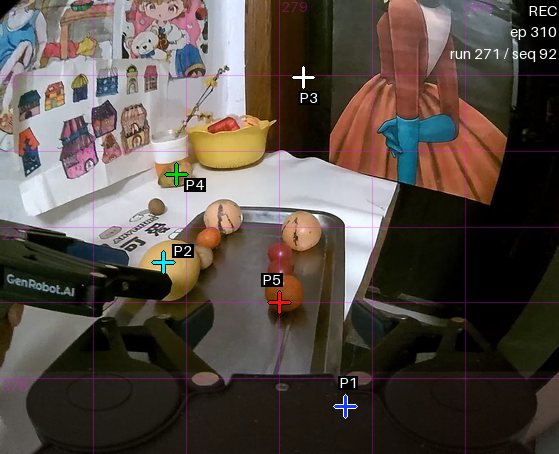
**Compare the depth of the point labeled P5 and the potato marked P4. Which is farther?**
The potato marked P4.

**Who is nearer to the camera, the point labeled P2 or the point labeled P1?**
The point labeled P1.

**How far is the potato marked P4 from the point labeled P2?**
0.320 metres.

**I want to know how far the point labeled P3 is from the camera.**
0.729 metres.

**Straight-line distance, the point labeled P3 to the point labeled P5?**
0.785 metres.

